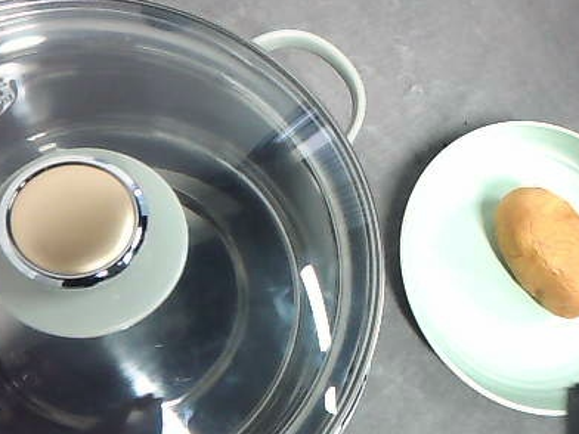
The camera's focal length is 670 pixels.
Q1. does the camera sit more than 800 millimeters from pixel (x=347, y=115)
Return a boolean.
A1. False

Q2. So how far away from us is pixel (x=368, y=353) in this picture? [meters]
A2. 0.293 meters

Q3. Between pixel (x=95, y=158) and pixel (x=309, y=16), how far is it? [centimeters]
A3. 29.2 centimeters

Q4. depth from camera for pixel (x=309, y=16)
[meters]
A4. 0.494 meters

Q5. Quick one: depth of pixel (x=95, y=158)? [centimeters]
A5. 24.3 centimeters

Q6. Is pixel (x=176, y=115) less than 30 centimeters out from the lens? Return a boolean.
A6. False

